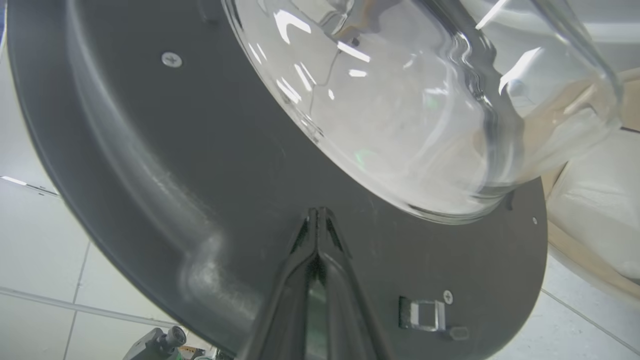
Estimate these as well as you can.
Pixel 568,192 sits 37.4 centimeters from the camera.
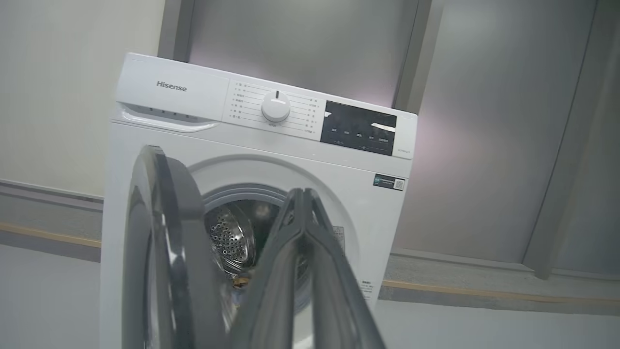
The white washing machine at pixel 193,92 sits 42.5 centimeters from the camera.
